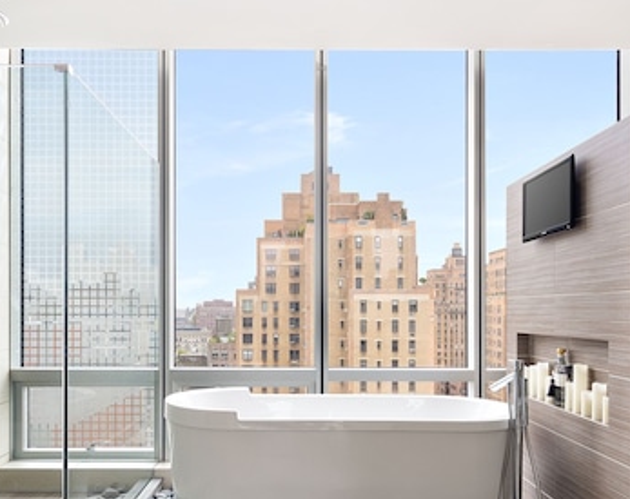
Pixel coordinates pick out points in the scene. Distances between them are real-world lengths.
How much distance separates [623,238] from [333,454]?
144 centimetres

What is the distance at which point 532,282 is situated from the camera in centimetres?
335

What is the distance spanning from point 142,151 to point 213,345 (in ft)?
4.23

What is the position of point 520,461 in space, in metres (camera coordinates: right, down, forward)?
(0.91, 0.95, 2.93)

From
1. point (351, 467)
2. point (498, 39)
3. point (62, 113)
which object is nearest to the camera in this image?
point (62, 113)

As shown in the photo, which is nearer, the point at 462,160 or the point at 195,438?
the point at 195,438

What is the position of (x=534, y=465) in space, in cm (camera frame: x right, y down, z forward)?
(107, 106, 321)

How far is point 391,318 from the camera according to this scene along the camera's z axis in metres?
4.15

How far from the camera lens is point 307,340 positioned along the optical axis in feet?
13.5

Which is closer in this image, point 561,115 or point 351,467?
point 351,467

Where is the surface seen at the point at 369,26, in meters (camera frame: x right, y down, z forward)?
(0.28, -1.16, 3.51)

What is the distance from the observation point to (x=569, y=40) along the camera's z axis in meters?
3.78

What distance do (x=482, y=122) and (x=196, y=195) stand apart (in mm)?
1855

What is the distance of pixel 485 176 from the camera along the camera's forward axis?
166 inches

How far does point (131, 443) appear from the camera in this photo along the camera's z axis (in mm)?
3287

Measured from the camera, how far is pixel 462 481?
9.28ft

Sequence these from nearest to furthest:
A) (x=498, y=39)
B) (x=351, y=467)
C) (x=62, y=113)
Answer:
(x=62, y=113)
(x=351, y=467)
(x=498, y=39)

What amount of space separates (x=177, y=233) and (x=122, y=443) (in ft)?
4.68

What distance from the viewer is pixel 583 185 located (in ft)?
9.33

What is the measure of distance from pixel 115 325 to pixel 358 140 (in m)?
1.98

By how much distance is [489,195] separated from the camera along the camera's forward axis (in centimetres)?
421

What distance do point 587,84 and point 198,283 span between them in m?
2.79

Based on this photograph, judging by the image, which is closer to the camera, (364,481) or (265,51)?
(364,481)
